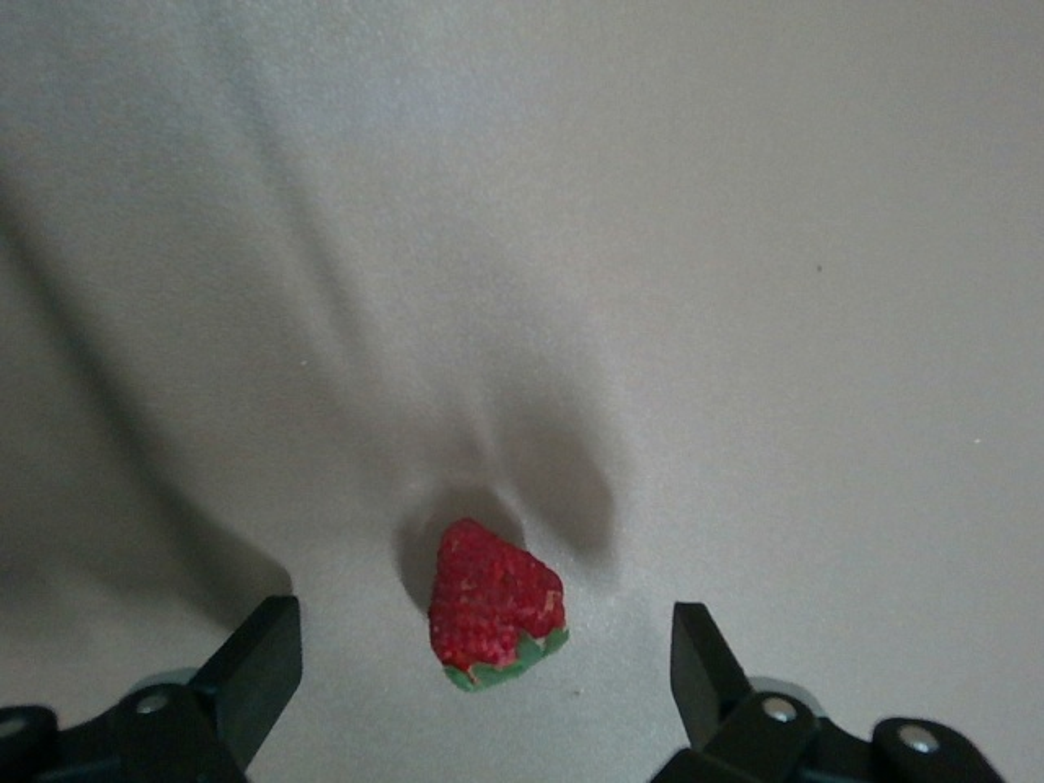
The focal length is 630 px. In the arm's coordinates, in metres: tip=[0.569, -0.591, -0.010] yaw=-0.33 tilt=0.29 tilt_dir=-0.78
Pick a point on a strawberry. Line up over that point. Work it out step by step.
Strawberry: pixel (496, 604)
Going straight down, the gripper lands at: (487, 637)
Offset right in the picture ≈ -0.002 m
Offset up in the picture ≈ 0.026 m
Picture right, in the arm's axes = (cos(yaw), sin(yaw)) = (cos(-0.33), sin(-0.33)) = (0.946, -0.324)
Picture up, in the arm's axes = (-sin(yaw), cos(yaw)) = (0.324, 0.946)
Move = offset right · picture right + offset up · picture up = -0.002 · (0.946, -0.324) + 0.026 · (0.324, 0.946) = (0.007, 0.025) m
Target = tip + move = (0.569, -0.591) + (0.007, 0.025) = (0.576, -0.566) m
Distance to move = √(0.007² + 0.025²) = 0.026 m
Lined up already (within 0.02 m)? 0.026 ≥ 0.02, so no
